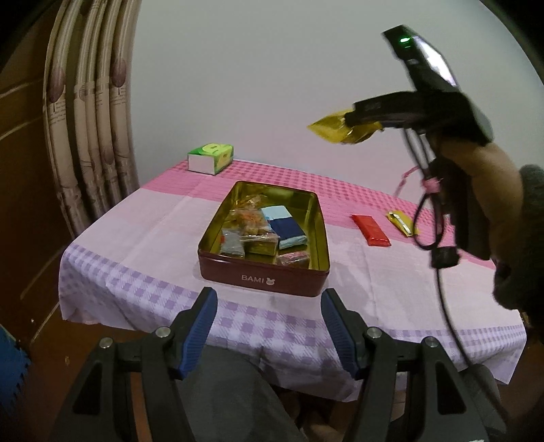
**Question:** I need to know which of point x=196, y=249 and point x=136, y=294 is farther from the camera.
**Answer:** point x=196, y=249

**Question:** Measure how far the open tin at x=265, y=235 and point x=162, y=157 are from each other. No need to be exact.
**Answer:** 71 cm

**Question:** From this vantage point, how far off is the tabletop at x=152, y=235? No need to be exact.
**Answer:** 34 cm

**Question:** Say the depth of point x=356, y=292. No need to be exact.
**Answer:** 29 cm

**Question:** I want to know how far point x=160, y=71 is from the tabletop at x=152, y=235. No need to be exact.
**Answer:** 69 cm

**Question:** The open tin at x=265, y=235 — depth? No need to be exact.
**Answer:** 32 cm

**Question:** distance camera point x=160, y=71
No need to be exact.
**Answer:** 54 cm

